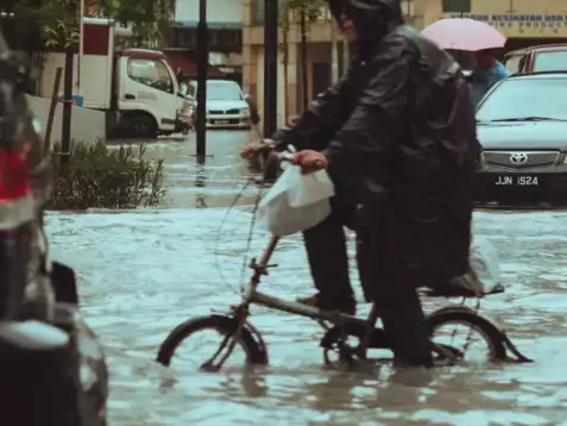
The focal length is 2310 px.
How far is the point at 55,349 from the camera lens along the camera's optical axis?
443 centimetres

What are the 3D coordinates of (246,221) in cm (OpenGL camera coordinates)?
(-30, -7, -1899)

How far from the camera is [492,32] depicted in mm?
28030

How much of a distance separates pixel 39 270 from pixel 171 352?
4945 mm

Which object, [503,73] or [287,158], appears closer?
[287,158]

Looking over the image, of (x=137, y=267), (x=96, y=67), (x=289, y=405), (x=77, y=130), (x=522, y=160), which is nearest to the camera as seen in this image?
(x=289, y=405)

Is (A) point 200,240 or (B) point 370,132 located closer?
(B) point 370,132

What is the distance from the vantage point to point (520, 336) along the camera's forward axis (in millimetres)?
10928

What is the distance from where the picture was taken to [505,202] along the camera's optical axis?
20.7 meters

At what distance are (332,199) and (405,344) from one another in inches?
26.3

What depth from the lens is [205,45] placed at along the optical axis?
1509 inches

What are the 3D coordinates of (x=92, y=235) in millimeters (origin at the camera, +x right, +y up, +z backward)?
(-1394, -161, -16970)

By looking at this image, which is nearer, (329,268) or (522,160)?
(329,268)

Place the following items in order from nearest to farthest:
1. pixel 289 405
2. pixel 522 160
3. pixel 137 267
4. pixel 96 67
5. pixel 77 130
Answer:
pixel 289 405 → pixel 137 267 → pixel 522 160 → pixel 77 130 → pixel 96 67

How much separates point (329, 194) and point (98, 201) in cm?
1159

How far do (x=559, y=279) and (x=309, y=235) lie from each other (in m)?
4.45

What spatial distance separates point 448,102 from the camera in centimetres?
929

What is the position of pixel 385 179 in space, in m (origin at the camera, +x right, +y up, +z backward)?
(0.41, 0.14, -9.20)

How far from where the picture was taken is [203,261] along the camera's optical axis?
48.7 feet

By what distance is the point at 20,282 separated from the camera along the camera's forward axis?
4.47 m

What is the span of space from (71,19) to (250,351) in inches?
566

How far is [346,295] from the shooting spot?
32.0 feet

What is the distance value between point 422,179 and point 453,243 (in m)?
0.29
